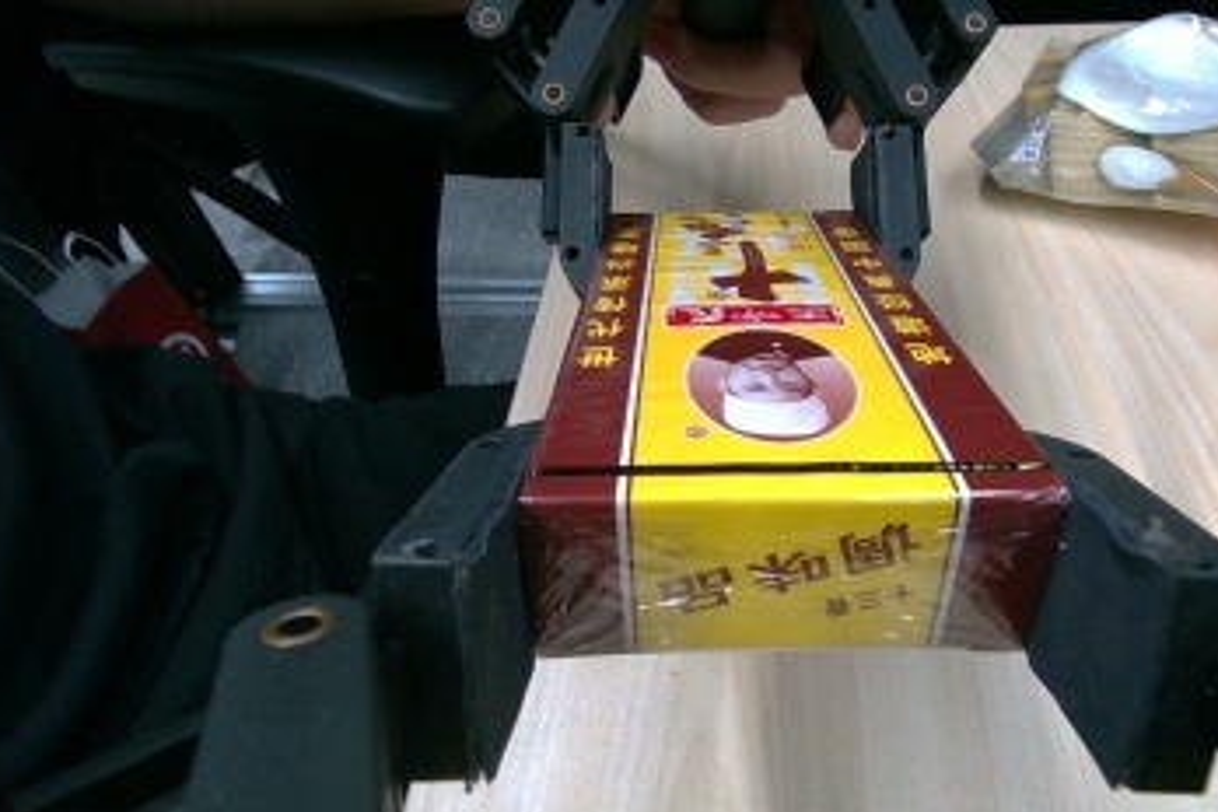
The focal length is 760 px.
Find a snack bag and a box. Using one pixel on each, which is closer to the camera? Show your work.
Snack bag: at (1191, 113), depth ~ 30.8 cm
Box: at (796, 495), depth ~ 7.5 cm
Depths: 7.5 < 30.8
Closer to the camera: box
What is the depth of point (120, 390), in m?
0.295
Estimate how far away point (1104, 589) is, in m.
0.072
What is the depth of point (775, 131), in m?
0.366
